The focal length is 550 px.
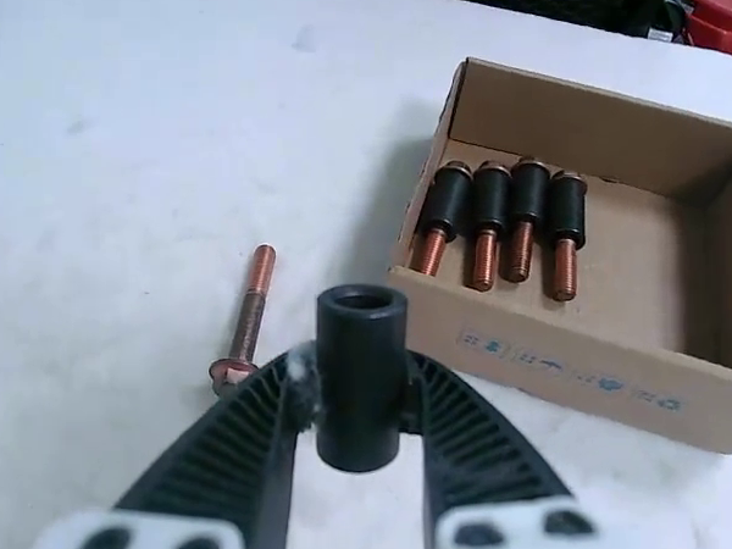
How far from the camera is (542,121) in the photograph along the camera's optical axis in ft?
0.880

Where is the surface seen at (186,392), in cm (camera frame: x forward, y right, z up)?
(21.3, -6.8, -4.5)

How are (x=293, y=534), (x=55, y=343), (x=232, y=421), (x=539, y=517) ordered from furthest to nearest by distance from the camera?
(x=55, y=343) → (x=293, y=534) → (x=232, y=421) → (x=539, y=517)

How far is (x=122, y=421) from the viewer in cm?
20.6

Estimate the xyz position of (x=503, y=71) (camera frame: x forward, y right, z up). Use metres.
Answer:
(0.258, 0.065, 0.096)

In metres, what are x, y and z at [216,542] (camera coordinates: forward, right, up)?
(0.075, -0.020, -0.036)

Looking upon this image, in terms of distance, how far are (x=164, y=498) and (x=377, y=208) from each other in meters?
0.198

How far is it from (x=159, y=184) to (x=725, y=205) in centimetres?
27.1

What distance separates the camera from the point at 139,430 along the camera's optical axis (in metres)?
0.204

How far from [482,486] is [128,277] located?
20.0 centimetres

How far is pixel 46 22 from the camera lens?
349 millimetres

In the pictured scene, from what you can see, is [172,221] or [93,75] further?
[93,75]

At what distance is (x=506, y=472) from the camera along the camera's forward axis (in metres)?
0.090

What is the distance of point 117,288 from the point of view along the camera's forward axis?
9.41 inches

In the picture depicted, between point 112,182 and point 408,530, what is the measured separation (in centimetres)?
20.9

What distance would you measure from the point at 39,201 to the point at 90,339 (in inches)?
3.33

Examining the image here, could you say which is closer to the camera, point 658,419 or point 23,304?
point 658,419

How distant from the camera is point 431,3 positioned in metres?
0.374

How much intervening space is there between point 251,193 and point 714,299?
218mm

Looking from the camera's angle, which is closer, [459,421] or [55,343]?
[459,421]

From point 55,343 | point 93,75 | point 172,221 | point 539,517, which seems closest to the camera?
point 539,517

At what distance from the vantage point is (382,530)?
0.614 ft

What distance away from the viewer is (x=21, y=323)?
228 mm
